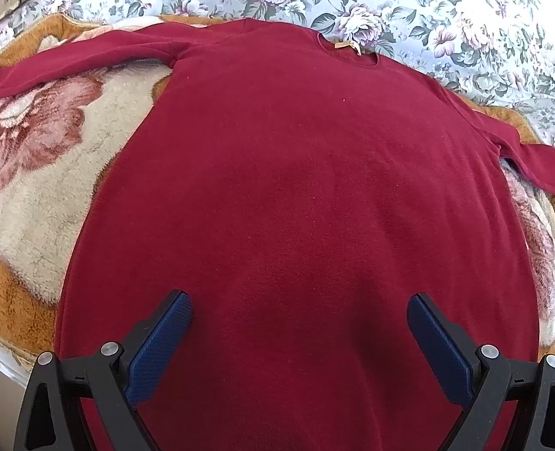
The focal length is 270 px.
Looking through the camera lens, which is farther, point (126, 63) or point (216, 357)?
point (126, 63)

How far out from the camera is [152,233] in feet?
0.41

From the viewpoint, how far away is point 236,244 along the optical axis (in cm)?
12.8

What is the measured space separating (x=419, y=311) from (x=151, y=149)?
0.17 metres

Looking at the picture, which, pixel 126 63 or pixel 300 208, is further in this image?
pixel 126 63

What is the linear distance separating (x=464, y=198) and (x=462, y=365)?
0.18 metres

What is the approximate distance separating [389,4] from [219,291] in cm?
47.9

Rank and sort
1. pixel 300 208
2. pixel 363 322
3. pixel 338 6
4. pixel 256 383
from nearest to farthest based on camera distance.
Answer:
pixel 256 383, pixel 363 322, pixel 300 208, pixel 338 6

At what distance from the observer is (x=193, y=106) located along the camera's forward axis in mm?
175

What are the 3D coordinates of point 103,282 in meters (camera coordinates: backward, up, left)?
(-0.110, -0.028, 0.088)

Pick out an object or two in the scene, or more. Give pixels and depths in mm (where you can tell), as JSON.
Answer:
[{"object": "fluffy flower-patterned blanket", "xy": [22, 200]}, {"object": "dark red long-sleeved sweater", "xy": [302, 209], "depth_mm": 142}]

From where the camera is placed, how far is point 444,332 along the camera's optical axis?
7.5 cm

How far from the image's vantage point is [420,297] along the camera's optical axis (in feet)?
0.32

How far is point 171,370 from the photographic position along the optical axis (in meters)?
0.10

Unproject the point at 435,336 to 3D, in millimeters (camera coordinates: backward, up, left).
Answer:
(-79, -42, -57)

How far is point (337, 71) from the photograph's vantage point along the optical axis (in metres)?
0.26

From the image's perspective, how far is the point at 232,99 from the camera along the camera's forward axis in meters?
0.18

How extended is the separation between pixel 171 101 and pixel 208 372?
0.18 meters
